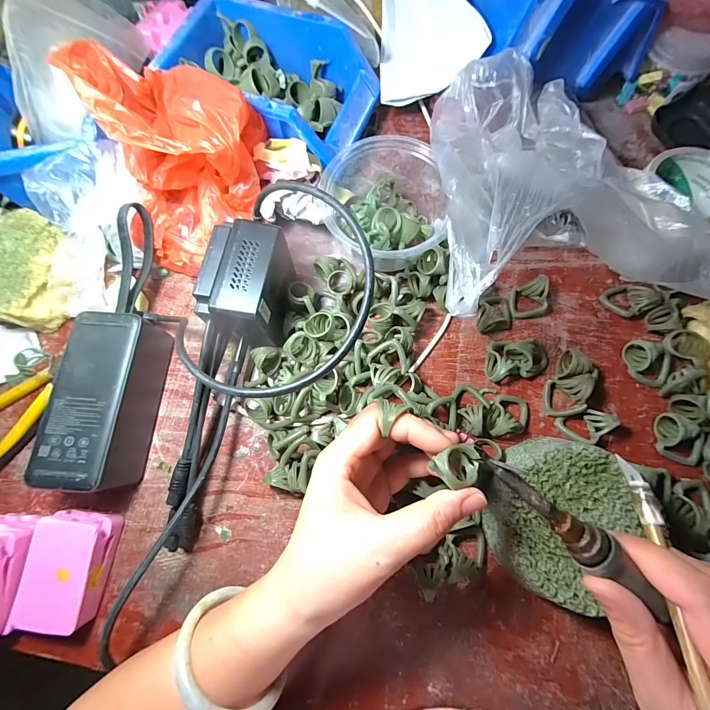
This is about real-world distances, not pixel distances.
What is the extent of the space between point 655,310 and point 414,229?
22.0 centimetres

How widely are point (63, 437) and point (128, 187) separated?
21.4 centimetres

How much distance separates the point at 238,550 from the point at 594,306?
0.368 meters

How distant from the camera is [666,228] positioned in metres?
0.236

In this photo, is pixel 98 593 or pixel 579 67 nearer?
pixel 98 593

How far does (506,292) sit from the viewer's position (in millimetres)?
305

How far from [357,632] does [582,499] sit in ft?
0.601

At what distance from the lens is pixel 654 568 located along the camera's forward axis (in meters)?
0.158

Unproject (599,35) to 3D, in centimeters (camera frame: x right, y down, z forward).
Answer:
(22.1, -28.8, 29.7)

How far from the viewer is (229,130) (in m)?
0.234

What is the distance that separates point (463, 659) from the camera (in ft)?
0.752

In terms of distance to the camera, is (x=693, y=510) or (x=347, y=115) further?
(x=347, y=115)

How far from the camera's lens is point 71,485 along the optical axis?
219 mm

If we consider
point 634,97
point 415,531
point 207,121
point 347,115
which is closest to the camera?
point 415,531

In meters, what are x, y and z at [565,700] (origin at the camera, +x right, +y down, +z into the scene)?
(0.143, 0.235, 0.221)

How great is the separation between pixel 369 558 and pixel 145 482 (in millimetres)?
208

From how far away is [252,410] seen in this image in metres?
0.273

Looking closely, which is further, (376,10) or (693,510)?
(376,10)

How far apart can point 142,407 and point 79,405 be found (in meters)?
0.040

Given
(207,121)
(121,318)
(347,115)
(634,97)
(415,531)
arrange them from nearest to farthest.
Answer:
1. (415,531)
2. (207,121)
3. (121,318)
4. (347,115)
5. (634,97)

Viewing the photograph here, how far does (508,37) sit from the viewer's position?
10.82 inches

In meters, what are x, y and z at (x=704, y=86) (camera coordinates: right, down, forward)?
(0.344, -0.264, 0.323)

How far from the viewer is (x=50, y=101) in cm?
25.8
